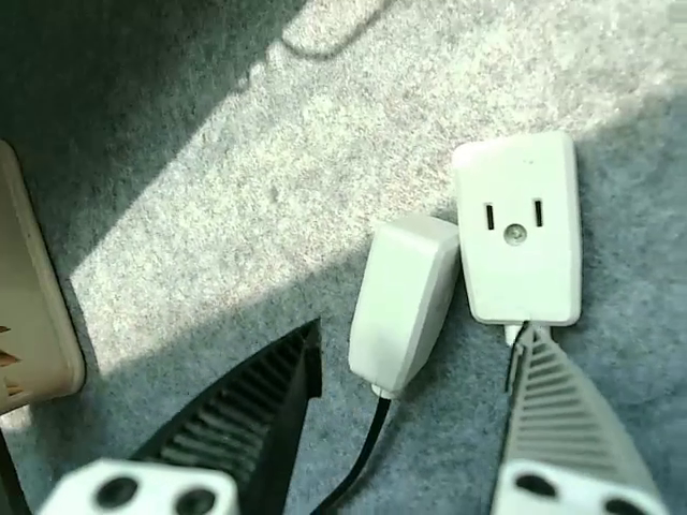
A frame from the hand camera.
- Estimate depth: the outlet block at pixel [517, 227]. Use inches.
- 5.0 inches.
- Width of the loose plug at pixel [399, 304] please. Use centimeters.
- 2.8 centimeters.
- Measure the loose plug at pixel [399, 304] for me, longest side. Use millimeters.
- 59 millimeters.
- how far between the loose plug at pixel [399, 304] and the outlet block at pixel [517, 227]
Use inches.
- 1.5 inches.
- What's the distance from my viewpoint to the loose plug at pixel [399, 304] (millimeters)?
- 142 millimeters.
